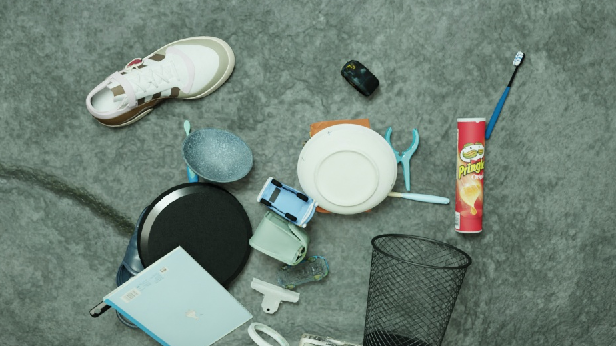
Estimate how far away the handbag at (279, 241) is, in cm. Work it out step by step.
Edges: (255, 228), (306, 255)
True size parallel to the image plane ≈ 11.0 cm
Size in pixels = sqrt((306 - 255)^2 + (255 - 228)^2) = 58 px
Focal length ≈ 610 px
Distance = focal length * true size / size in pixels = 610 * 11.0 / 58 = 115.7 cm
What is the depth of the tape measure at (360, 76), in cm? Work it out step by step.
Edges: (345, 64), (374, 91)
True size parallel to the image plane ≈ 7.4 cm
Size in pixels = sqrt((374 - 345)^2 + (91 - 64)^2) = 40 px
Distance = focal length * true size / size in pixels = 610 * 7.4 / 40 = 112.8 cm
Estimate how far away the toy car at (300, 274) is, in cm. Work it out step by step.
Edges: (277, 280), (328, 264)
True size parallel to the image plane ≈ 10.7 cm
Size in pixels = sqrt((328 - 277)^2 + (280 - 264)^2) = 53 px
Distance = focal length * true size / size in pixels = 610 * 10.7 / 53 = 123.2 cm
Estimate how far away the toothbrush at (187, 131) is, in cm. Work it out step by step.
Edges: (184, 120), (193, 182)
True size parallel to the image plane ≈ 12.3 cm
Size in pixels = sqrt((193 - 184)^2 + (182 - 120)^2) = 63 px
Distance = focal length * true size / size in pixels = 610 * 12.3 / 63 = 119.1 cm
